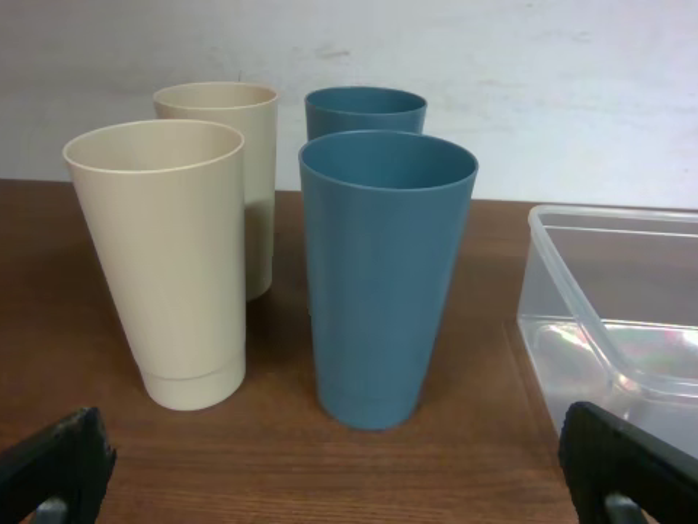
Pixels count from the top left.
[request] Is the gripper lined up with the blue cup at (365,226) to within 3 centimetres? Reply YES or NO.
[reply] YES
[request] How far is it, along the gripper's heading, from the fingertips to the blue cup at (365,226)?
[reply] 12.8 centimetres
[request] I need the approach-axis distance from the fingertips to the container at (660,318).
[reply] 25.8 centimetres
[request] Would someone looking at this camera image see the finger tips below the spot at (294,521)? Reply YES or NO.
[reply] NO
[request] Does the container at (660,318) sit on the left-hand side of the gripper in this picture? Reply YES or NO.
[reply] NO
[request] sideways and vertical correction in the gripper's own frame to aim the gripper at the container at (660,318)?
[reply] right by 26.6 centimetres and down by 13.9 centimetres
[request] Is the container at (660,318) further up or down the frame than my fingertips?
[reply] up
